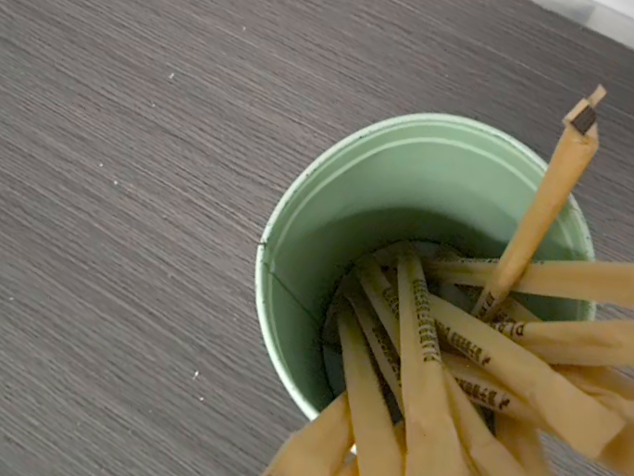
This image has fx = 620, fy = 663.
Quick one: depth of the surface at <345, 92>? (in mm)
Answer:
388 mm
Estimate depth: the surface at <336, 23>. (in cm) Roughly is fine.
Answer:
40 cm
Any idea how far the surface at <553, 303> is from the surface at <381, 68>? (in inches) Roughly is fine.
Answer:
9 in
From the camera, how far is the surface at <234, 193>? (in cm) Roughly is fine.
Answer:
38 cm
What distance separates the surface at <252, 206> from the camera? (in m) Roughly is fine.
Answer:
0.38 m
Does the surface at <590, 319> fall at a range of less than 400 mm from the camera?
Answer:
yes
